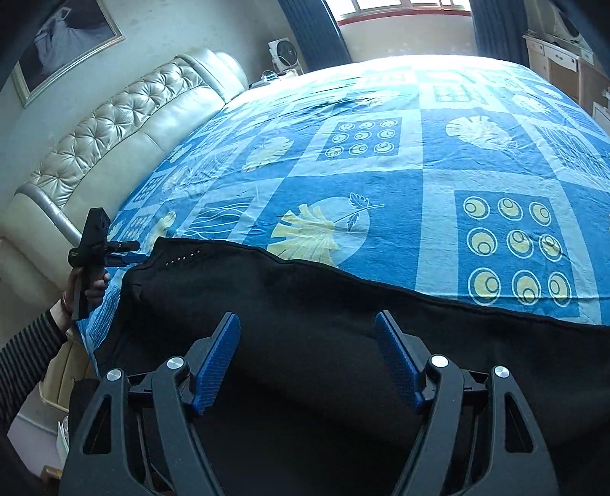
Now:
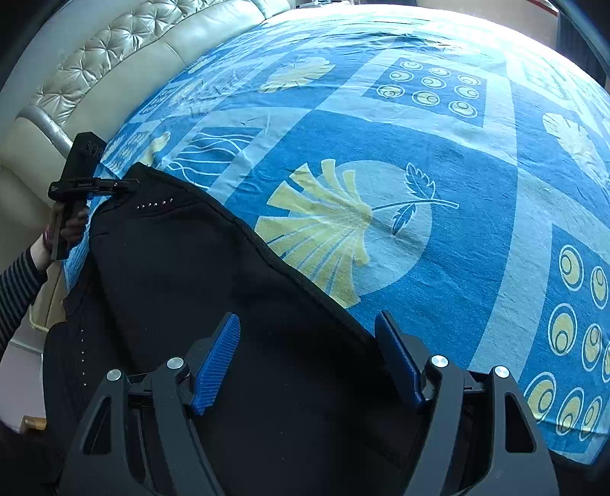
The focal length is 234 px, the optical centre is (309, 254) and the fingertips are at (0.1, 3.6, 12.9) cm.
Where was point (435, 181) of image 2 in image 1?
[368, 197]
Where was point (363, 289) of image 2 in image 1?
[338, 261]
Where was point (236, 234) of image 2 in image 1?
[256, 253]
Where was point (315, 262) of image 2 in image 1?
[308, 256]
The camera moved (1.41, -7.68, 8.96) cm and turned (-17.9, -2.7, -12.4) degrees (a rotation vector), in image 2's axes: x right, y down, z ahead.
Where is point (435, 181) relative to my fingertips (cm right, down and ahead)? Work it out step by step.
Match in image 1: (368, 197)
Lens distortion: too large to triangulate
Depth ≈ 14.6 cm
Right of the camera ≈ 9.1 cm
Down from the camera ≈ -5.3 cm
From the fingertips = (right, down, depth) - fingertips = (9.1, -5.3, 14.6) - (0.1, 3.6, 12.9) = (9.0, -8.9, 1.7) cm
Would closing now pinch that exact spot? no
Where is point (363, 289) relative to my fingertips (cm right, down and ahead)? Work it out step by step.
Match in image 1: (338, 261)
Lens distortion: small
Corrected for the turn = (338, 261) rotated by (17.9, 2.7, 12.4) degrees = (356, 194)
Shift in y = 194 - 289 = -95 px
Pixels from centre = 194 - 254 = -60 px
Depth = (focal length × move down - pixels from centre × move ahead) / shift = (234 × (-7.68) - (-60) × 8.96) / (-95) = (-1797.12 - (-537.6)) / (-95) = -1259.52 / (-95) = 13.3 cm
Right of the camera = (x - centre x) × depth / focal length = (363 - 309) × 13.3 / 234 = 3.1 cm
Down from the camera = (y - centre y) × depth / focal length = (289 - 254) × 13.3 / 234 = 2.0 cm
From the fingertips = (right, down, depth) - fingertips = (3.1, 2.0, 13.3) - (0.1, 3.6, 12.9) = (3.0, -1.6, 0.4) cm
Would closing now pinch that exact spot? maybe
